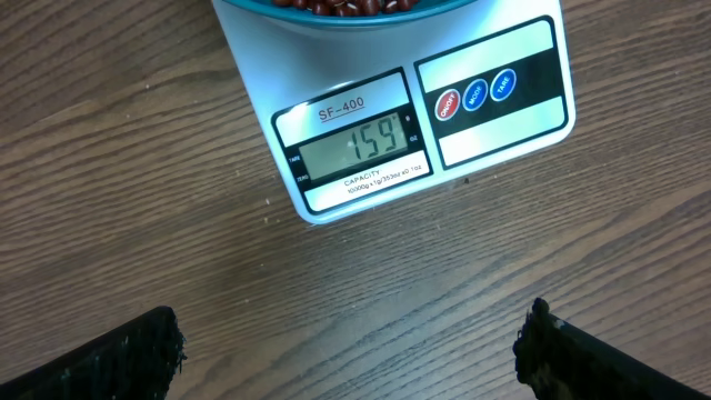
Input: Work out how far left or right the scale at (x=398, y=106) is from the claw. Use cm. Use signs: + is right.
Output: 2.1
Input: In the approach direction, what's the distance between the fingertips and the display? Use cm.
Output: 10.5
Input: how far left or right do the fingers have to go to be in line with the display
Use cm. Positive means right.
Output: 0.9
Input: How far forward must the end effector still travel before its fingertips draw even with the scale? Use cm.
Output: 10.8
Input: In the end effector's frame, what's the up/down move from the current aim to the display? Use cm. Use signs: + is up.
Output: 2.0
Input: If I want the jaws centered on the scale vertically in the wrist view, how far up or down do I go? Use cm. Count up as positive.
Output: 3.6
